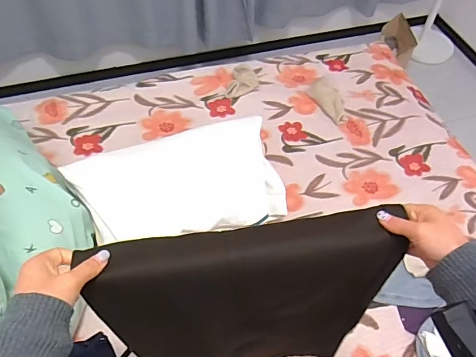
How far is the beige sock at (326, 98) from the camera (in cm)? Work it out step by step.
Edge pixels: (312, 82), (345, 118)
True span ~ 17.5 cm
Apparent span = sqrt((345 - 312)**2 + (118 - 82)**2) = 49 px
Focal length ~ 410 px
Distance from the camera = focal length * true span / apparent span = 410 * 17.5 / 49 = 146.4 cm
